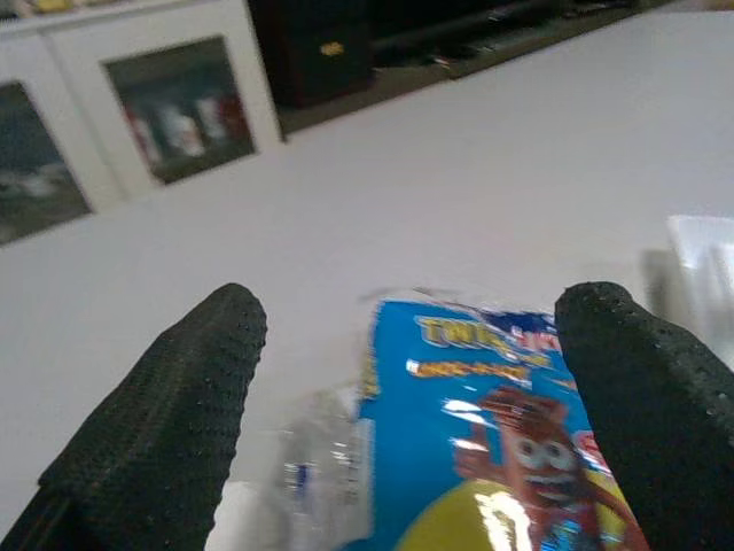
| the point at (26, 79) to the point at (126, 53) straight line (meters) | 0.159 |
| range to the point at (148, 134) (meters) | 0.885 |
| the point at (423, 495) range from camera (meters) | 0.118 |
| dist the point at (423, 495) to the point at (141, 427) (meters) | 0.080 |
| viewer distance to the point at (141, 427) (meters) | 0.061 |
